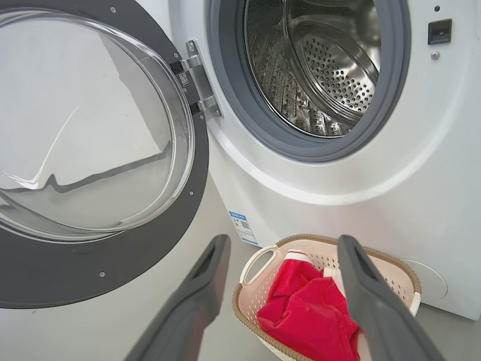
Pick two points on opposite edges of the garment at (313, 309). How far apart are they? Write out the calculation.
Physical size: about 17.4 cm
Edge pixels: (271, 288), (358, 332)
Apparent size = sqrt((358 - 271)^2 + (332 - 288)^2) = 97 px
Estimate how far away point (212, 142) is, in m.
0.605
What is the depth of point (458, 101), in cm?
28.7
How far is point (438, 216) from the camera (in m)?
0.372
